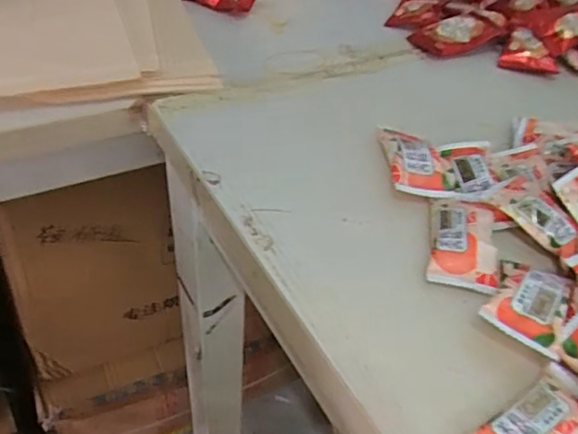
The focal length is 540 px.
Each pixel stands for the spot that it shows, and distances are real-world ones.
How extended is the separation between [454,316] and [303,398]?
0.79m

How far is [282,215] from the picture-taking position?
12.78 inches

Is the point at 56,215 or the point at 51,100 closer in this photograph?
the point at 51,100

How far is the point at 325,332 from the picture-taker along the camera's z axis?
27.2 cm

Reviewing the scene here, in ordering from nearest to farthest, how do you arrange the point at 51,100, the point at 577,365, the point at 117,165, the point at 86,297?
the point at 577,365 → the point at 51,100 → the point at 117,165 → the point at 86,297

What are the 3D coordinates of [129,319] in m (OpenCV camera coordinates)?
(-0.206, 0.133, 0.701)

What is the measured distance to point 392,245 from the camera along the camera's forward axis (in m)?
0.32

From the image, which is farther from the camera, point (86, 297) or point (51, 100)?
point (86, 297)

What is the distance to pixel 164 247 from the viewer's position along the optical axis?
0.65 meters

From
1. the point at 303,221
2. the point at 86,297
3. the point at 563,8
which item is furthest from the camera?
the point at 86,297

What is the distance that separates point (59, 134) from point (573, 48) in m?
0.46

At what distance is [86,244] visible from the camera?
1.937 feet

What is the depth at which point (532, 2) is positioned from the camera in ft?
1.83

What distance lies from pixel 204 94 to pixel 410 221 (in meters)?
0.19

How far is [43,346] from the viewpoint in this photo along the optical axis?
0.66 metres

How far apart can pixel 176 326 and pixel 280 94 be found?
0.46 m

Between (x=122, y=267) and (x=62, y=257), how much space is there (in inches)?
2.95

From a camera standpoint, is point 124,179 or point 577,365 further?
point 124,179

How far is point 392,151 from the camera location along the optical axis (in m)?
0.36

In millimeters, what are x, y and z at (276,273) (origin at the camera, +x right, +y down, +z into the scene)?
(-7, 31, 297)

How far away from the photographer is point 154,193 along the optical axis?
0.58 metres

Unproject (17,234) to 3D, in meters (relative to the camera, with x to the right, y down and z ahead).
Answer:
(-0.272, 0.018, 0.543)

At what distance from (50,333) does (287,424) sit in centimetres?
50.1
